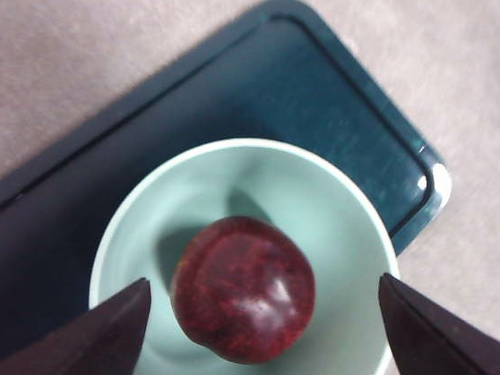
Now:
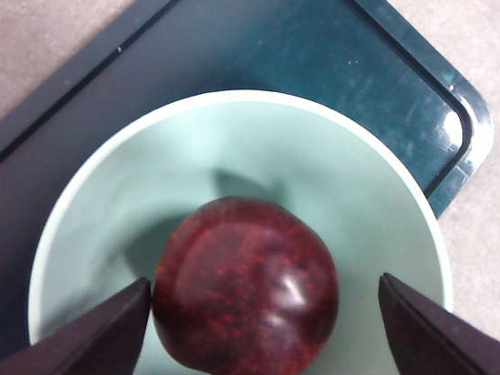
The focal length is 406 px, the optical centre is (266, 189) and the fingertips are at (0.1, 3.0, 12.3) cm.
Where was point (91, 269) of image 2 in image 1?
[130, 259]
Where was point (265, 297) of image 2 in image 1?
[263, 289]
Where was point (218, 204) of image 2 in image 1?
[232, 220]
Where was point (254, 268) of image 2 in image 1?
[256, 268]
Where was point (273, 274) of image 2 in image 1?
[270, 273]
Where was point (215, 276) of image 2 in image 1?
[228, 270]
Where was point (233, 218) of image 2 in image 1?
[243, 231]
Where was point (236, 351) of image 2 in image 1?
[236, 328]
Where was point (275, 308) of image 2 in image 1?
[269, 298]
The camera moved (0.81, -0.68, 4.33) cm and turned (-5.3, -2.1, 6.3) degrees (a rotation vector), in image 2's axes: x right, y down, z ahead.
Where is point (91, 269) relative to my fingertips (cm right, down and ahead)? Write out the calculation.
Same point in image 1: (130, 259)
Lens distortion: small
Without the rotation = (130, 259) rotated by (5.3, 2.1, -6.3) degrees = (154, 234)
Parallax in x = 154 − 91 = 63 px
Pixels from centre = 154 − 266 = -112 px
Depth = (focal length × move right − pixels from centre × move ahead) / parallax = (406 × 0.81 − (-112) × 4.33) / 63 = (328.86 − (-484.96)) / 63 = 813.82 / 63 = 12.9 cm
Right of the camera = (x − centre x) × depth / focal length = (91 − 266) × 12.9 / 406 = -5.6 cm
Down from the camera = (y − centre y) × depth / focal length = (269 − 189) × 12.9 / 406 = 2.5 cm
From the fingertips = (right, down, depth) − fingertips = (-5.6, 2.5, 12.9) − (0.1, 3.0, 12.3) = (-5.7, -0.5, 0.6) cm
Between the fingers? no
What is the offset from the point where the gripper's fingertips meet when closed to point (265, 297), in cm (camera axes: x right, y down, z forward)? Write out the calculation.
Same point in image 1: (263, 289)
Lens distortion: small
Without the rotation = (263, 289) rotated by (5.3, 2.1, -6.3) degrees = (287, 249)
Parallax in y = 249 − 297 = -48 px
Pixels from centre = 249 − 189 = 60 px
Depth = (focal length × move down − pixels from centre × move ahead) / parallax = (406 × (-0.68) − 60 × 4.33) / (-48) = (-276.08 − 259.8) / (-48) = -535.88 / (-48) = 11.2 cm
Right of the camera = (x − centre x) × depth / focal length = (265 − 266) × 11.2 / 406 = 0.0 cm
Down from the camera = (y − centre y) × depth / focal length = (297 − 189) × 11.2 / 406 = 3.0 cm
From the fingertips = (right, down, depth) − fingertips = (0.0, 3.0, 11.2) − (0.1, 3.0, 12.3) = (-0.1, 0.0, -1.1) cm
Between the fingers? yes
